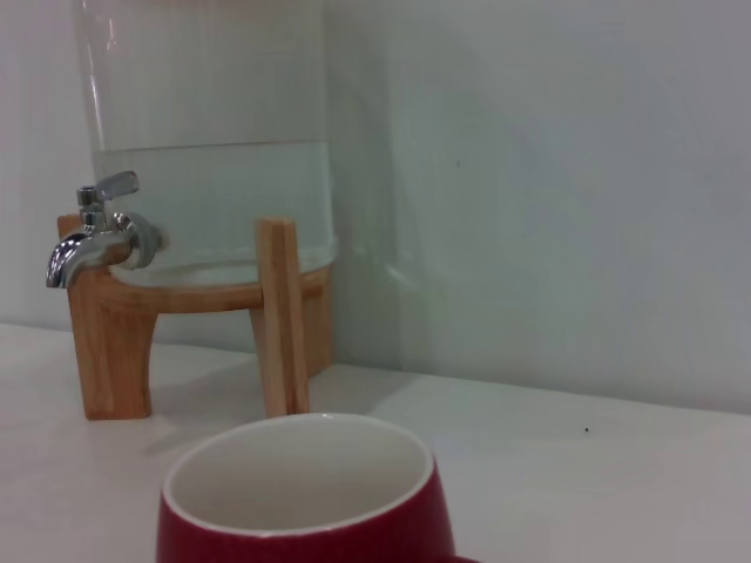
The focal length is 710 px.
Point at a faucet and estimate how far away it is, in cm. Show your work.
Location: (95, 235)
Edges: (84, 188), (105, 264)
Apparent size = √((105 − 84)² + (264 − 188)²) = 79 px
True size ≈ 4.3 cm
Depth = focal length × true size ÷ apparent size = 710 × 4.3 ÷ 79 = 38.6 cm
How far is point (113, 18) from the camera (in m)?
0.395
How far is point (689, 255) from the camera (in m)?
0.461
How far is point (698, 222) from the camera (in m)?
0.454
